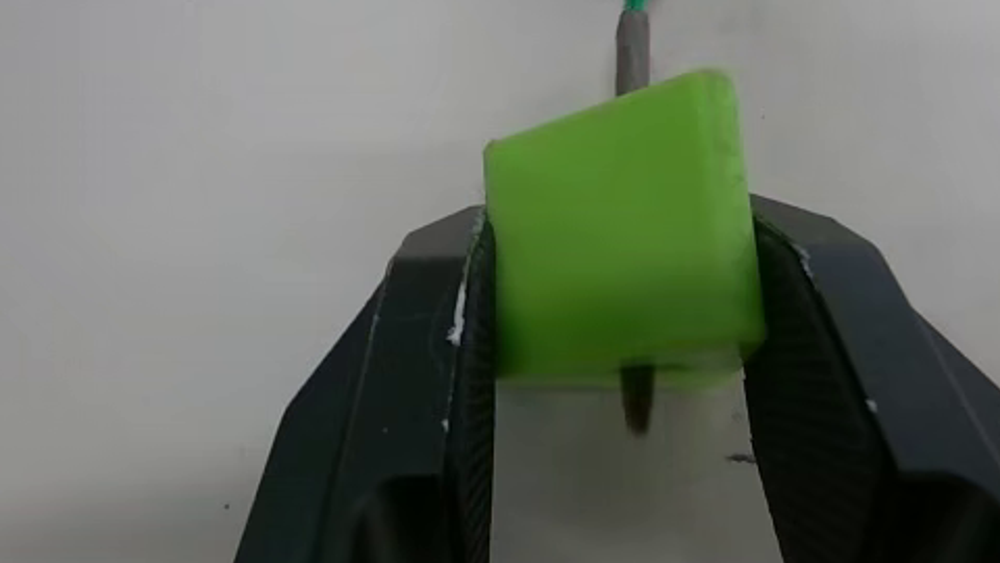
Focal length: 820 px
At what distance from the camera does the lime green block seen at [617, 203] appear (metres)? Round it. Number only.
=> 0.08
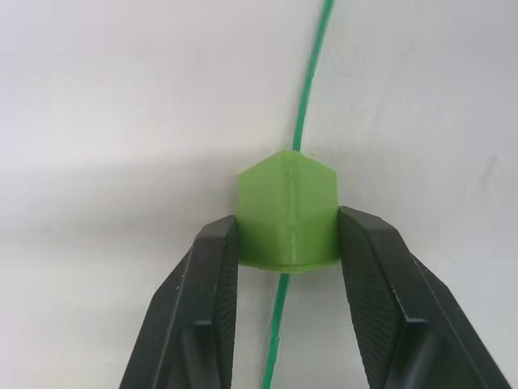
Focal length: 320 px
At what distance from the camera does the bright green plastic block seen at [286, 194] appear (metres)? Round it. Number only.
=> 0.08
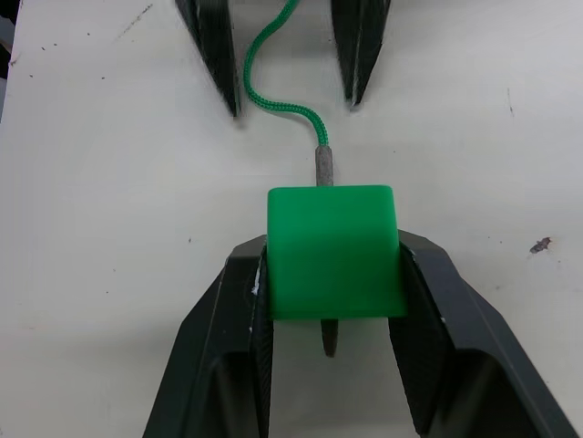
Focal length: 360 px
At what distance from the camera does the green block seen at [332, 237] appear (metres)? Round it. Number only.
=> 0.08
